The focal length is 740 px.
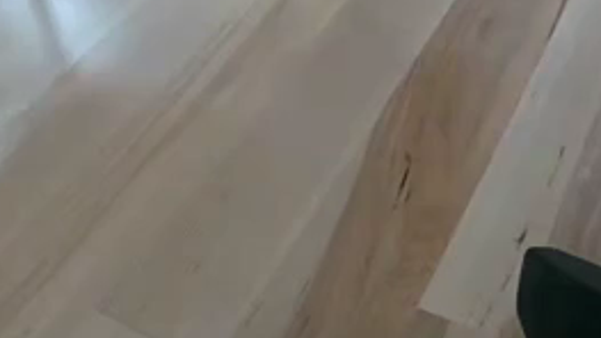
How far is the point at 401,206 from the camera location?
0.858 feet

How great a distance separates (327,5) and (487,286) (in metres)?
0.165

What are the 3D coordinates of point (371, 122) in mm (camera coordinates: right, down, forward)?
(26, -18, 293)

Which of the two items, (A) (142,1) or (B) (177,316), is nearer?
(B) (177,316)

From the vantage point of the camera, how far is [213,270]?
0.242 meters

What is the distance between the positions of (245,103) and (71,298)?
110mm

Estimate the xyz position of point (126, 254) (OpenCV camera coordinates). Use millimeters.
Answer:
(-59, 29, 247)

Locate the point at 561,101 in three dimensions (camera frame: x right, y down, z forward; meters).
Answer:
(0.096, -0.026, 0.299)

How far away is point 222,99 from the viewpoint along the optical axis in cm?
30.5

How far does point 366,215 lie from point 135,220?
8.0 cm

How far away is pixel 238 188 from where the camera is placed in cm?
26.8

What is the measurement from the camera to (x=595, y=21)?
1.098 ft

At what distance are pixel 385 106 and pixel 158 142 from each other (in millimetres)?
90

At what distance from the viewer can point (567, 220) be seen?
0.257 meters

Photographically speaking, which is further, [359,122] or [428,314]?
[359,122]

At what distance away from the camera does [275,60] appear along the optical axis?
1.057ft

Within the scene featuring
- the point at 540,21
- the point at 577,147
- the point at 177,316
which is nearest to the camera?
the point at 177,316

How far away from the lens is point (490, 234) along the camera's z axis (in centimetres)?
25.3

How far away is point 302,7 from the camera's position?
350mm

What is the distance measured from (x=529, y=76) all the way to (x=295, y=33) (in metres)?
0.098

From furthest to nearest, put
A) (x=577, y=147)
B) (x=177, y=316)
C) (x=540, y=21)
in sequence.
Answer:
(x=540, y=21), (x=577, y=147), (x=177, y=316)

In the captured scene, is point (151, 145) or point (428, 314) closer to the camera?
point (428, 314)

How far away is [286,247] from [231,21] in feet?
0.451
